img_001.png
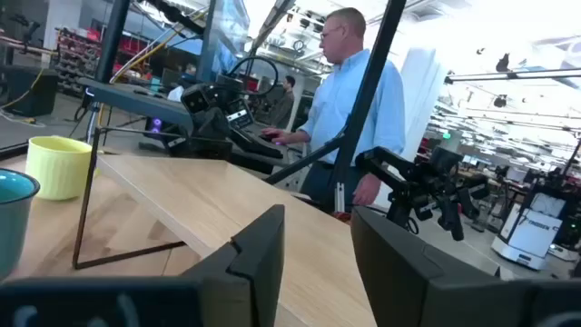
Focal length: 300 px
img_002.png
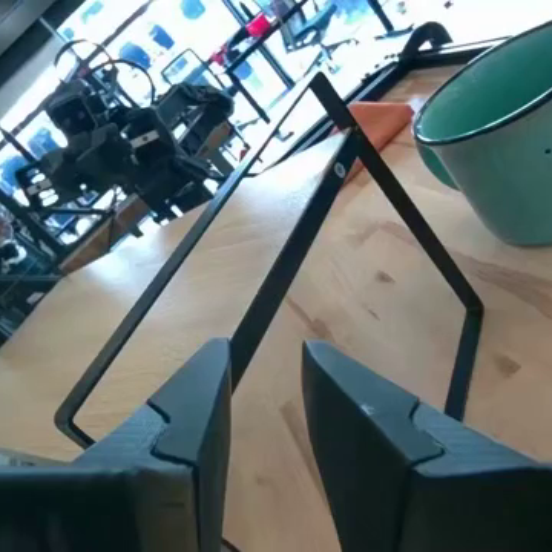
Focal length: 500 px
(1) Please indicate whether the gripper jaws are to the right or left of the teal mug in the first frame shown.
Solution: Right.
